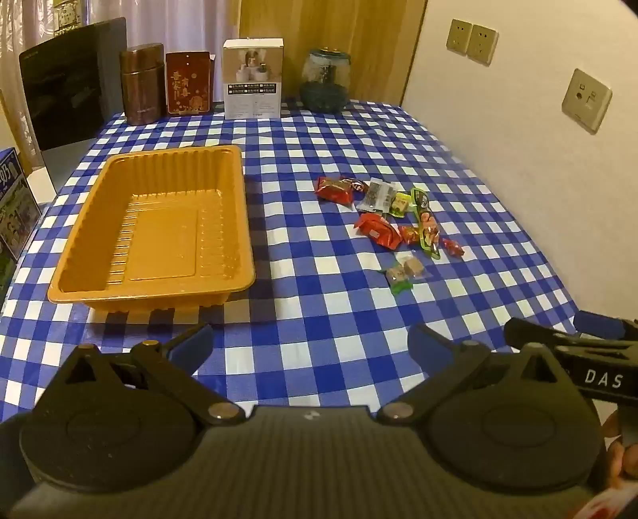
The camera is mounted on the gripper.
Query: How far from the camera would you say the brown canister is?
Result: It's 52.6 centimeters away.
Query: What's the camera depth reading for point (x=225, y=377)?
Result: I'd say 25.4 centimeters.
Query: Where in the image do you see the white box, and how far from the camera (in cm)?
Result: (x=253, y=78), 57.4 centimeters
Query: Find a long green packet. Give the pixel, then the depth in cm.
Result: (x=425, y=220), 40.1 centimeters
Query: What distance is point (x=321, y=353) from the camera at?
Result: Roughly 28.4 centimeters from the viewpoint.
